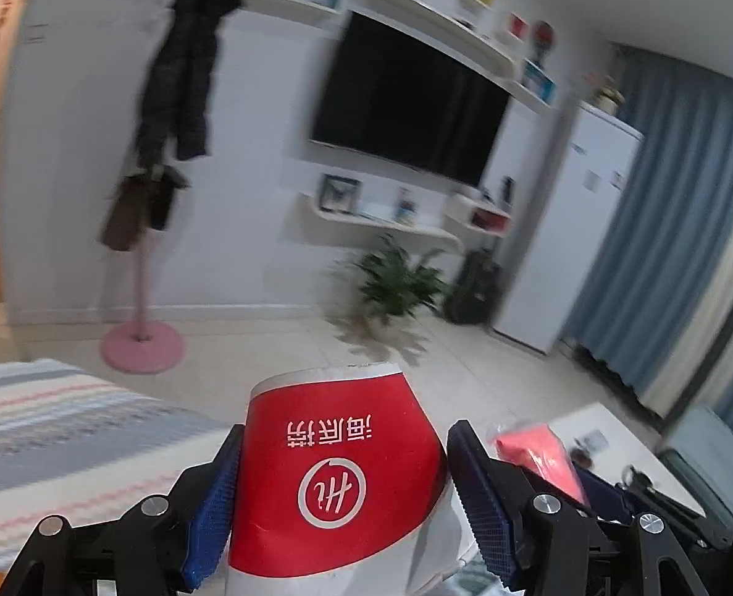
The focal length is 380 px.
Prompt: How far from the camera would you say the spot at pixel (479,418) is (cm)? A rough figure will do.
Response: 165 cm

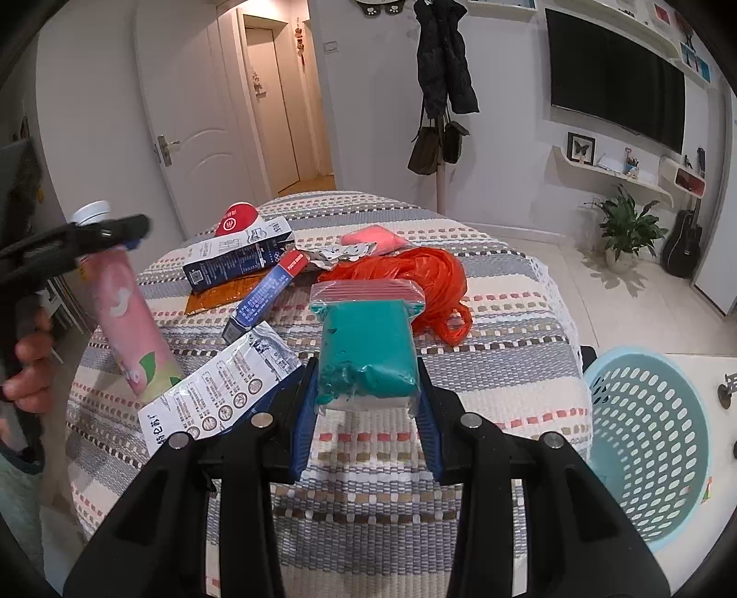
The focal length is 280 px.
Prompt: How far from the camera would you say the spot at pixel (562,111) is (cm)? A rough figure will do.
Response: 104 cm

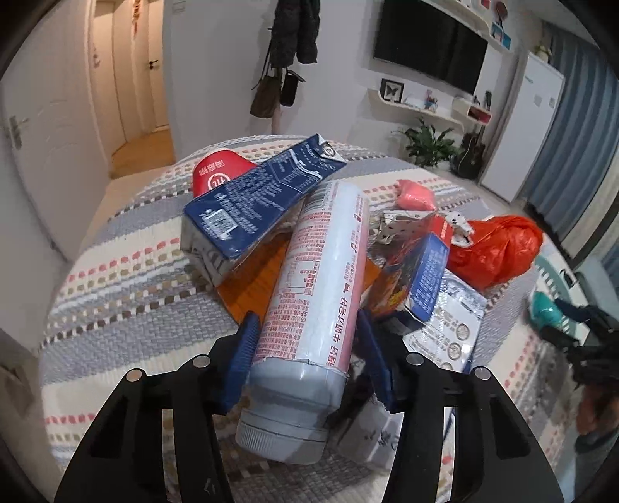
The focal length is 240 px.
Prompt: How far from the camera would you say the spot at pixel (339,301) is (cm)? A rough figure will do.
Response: 11 cm

